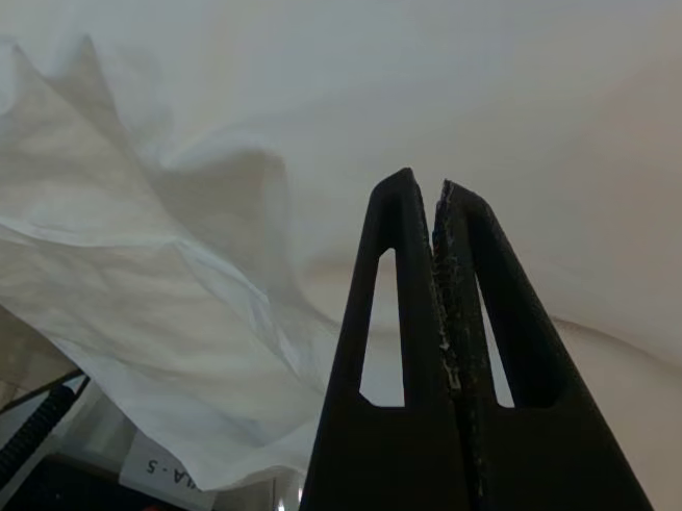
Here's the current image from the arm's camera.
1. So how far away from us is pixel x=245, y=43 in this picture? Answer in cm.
25.6 cm.
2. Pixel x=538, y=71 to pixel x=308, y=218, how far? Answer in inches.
3.3 in.
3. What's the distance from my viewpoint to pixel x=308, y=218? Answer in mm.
215 mm.
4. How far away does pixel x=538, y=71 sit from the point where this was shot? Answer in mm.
188 mm.
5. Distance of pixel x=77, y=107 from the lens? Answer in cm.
34.6 cm.
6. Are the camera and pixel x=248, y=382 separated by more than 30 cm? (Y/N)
Y.
